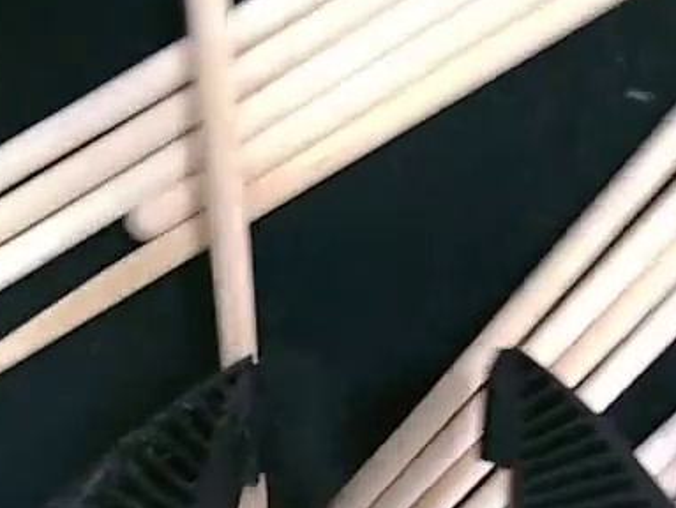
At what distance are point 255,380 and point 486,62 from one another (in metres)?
0.061

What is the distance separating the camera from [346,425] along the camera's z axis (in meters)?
0.137

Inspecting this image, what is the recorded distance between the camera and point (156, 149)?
0.123 meters

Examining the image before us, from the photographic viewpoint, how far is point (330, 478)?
0.454 ft

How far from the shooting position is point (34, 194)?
0.121 meters

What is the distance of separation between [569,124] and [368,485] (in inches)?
2.75

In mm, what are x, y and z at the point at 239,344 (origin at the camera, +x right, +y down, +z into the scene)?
(-16, 15, 130)

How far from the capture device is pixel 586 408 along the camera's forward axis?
0.362 feet

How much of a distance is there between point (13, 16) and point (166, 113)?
0.084ft

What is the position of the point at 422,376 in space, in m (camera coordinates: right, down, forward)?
(0.014, 0.021, 0.136)

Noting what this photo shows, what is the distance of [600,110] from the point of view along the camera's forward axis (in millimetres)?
130

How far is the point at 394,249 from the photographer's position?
0.131 m

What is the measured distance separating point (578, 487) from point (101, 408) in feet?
0.251

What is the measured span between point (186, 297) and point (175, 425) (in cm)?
2.7

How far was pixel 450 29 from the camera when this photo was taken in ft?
0.410

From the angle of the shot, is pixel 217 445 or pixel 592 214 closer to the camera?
pixel 217 445

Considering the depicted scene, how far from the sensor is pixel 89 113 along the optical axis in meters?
0.120

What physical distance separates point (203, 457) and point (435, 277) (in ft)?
0.164

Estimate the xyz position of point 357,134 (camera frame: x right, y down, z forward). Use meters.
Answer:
(0.003, -0.019, 0.127)
